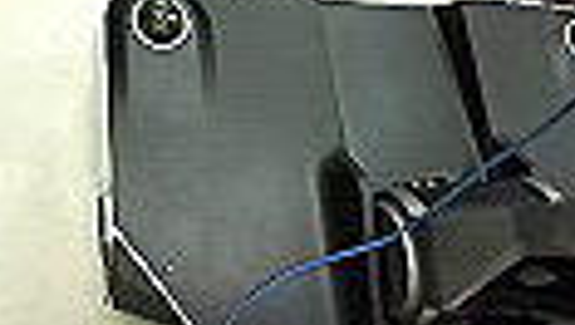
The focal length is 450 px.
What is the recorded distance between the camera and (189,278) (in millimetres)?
404

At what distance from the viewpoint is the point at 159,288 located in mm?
395

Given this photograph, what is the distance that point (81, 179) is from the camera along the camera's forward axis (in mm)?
591

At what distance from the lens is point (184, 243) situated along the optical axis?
41.0cm

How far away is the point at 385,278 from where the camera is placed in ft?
1.262

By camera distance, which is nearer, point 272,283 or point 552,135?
point 272,283

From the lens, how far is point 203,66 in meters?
0.446

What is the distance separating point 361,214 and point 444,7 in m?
0.331

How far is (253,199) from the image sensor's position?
0.428 m

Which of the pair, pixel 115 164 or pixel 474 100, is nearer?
pixel 115 164

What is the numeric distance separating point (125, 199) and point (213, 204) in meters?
0.077

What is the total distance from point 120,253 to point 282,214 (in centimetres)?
14.6

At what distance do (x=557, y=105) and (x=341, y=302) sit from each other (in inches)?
15.51

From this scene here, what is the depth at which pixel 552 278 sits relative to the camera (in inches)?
12.86

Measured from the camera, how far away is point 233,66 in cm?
45.3

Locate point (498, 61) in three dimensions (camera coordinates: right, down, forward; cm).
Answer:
(26.7, -12.8, 54.4)

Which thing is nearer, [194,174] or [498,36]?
[194,174]

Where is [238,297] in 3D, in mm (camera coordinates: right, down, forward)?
(-43, 121, 405)

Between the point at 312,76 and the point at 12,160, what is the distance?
0.422 meters

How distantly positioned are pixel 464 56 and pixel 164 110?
368 mm

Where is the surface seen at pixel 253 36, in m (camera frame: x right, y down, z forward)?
(-0.035, -0.129, 0.464)
